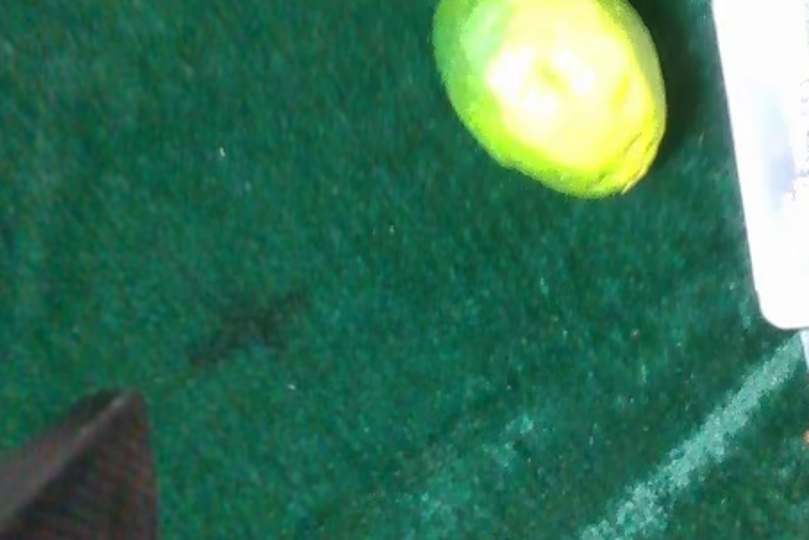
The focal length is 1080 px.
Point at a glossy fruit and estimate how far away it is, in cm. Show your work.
Location: (545, 50)
Edges: (438, 8), (665, 121)
Apparent size = sqrt((665 - 438)^2 + (121 - 8)^2) = 254 px
Actual size ≈ 7.8 cm
Depth = focal length * actual size / apparent size = 1080 * 7.8 / 254 = 33.2 cm
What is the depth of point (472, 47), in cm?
32.0
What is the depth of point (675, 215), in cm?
37.4
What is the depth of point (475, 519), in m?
0.382
